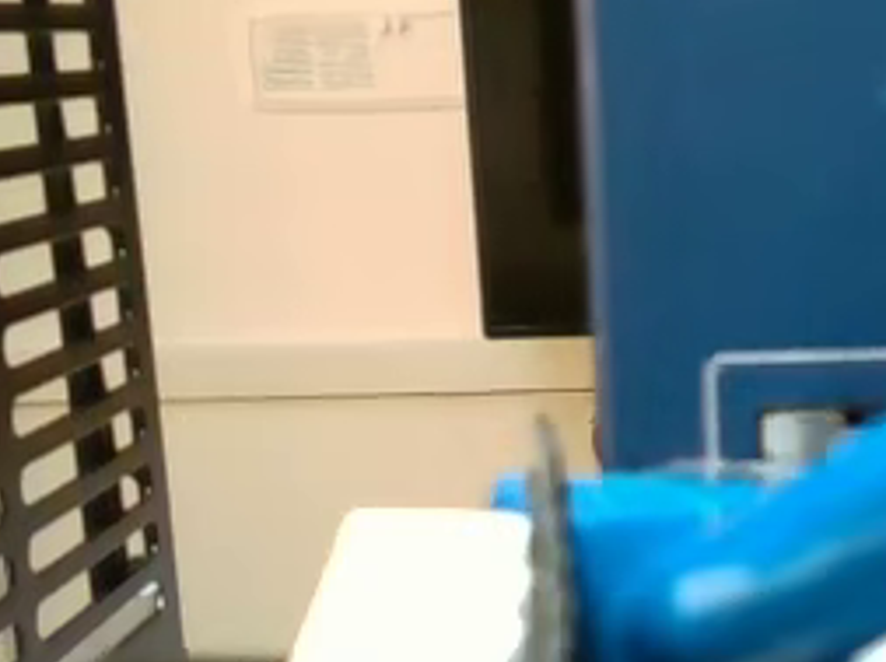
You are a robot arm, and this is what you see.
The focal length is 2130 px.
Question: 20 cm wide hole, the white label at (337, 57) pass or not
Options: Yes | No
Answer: Yes

